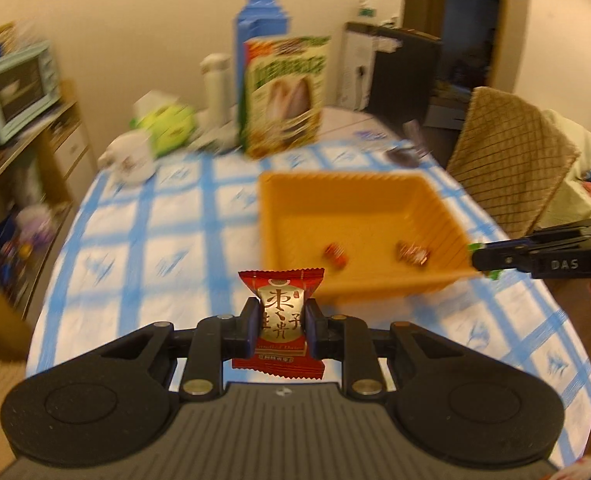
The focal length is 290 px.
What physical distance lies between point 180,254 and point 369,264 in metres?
0.258

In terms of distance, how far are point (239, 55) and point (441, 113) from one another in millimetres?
3228

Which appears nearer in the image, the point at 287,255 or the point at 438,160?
the point at 287,255

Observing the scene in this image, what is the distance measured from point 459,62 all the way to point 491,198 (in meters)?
3.940

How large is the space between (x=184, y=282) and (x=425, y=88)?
1.106m

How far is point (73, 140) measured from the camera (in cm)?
92.3

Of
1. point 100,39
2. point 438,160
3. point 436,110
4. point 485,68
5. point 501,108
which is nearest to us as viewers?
point 501,108

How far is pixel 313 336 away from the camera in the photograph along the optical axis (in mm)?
99

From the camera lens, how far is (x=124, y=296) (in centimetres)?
31.6

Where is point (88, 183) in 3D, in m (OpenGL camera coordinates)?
(-0.974, 0.262, -1.091)

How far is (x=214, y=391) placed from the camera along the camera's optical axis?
59 millimetres

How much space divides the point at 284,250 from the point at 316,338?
29.8 centimetres

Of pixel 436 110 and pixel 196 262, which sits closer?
pixel 196 262

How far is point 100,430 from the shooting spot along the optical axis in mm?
38

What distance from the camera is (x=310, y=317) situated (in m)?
0.114

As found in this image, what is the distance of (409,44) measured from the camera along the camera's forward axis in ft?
2.670

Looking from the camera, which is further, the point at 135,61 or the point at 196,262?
the point at 135,61

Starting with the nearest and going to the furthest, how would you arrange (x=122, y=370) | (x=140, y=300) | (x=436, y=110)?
1. (x=122, y=370)
2. (x=140, y=300)
3. (x=436, y=110)

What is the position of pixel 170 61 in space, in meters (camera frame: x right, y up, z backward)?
(-0.513, 0.746, -0.953)

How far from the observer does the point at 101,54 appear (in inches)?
32.22

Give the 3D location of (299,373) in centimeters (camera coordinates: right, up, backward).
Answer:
(0.3, -7.1, -14.3)

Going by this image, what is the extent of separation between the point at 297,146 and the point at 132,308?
0.477 metres

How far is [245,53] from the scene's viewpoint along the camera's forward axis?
402 millimetres
